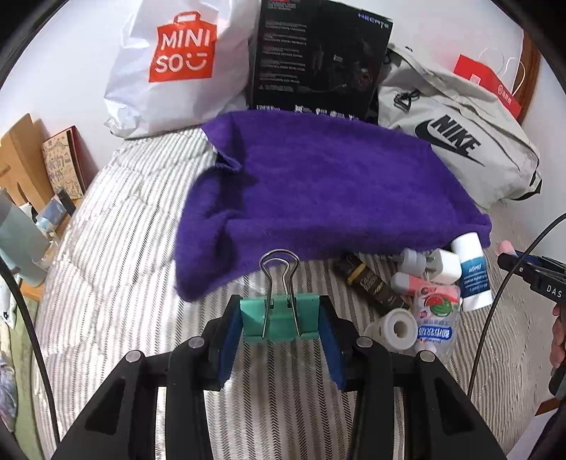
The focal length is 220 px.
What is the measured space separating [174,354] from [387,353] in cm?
7.8

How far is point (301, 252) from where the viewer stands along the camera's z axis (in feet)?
0.54

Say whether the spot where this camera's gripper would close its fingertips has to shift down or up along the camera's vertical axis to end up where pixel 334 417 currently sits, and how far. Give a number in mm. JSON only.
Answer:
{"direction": "down", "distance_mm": 77}

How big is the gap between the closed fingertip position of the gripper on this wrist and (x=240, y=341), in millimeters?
38

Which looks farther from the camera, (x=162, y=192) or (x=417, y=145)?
(x=417, y=145)

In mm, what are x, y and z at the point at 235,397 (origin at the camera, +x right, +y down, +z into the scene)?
(-28, 95, 111)

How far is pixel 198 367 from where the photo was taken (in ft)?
0.21

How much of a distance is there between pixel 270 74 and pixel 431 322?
0.38 meters

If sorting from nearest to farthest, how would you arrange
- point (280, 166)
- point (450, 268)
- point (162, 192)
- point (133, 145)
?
1. point (450, 268)
2. point (162, 192)
3. point (280, 166)
4. point (133, 145)

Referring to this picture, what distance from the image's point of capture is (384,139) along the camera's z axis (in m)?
0.29

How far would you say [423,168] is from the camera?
28.0 cm

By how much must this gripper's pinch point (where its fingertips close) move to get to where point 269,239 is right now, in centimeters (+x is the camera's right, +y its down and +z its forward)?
(-0.7, -3.9, 1.7)

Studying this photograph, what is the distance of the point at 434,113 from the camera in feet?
0.82

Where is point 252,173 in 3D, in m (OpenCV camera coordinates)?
(-0.029, -0.077, 0.222)

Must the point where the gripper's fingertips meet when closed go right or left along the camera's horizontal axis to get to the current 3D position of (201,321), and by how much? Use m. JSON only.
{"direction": "left", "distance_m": 0.054}

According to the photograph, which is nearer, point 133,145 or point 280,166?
point 280,166

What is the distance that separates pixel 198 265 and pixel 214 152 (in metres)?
0.19

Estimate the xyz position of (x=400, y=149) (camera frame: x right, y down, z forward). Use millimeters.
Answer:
(200, -158, 293)

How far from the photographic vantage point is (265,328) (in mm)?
109

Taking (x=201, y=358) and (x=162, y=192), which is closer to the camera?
(x=201, y=358)

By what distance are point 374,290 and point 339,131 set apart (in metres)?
0.24

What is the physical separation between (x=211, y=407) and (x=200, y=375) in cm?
7.2

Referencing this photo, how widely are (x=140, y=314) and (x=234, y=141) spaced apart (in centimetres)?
19.8

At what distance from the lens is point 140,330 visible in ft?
0.41

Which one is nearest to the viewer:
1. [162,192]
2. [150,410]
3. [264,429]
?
[150,410]

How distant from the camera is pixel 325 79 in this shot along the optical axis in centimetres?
27.2

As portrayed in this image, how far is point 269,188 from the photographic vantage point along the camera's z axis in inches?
8.31
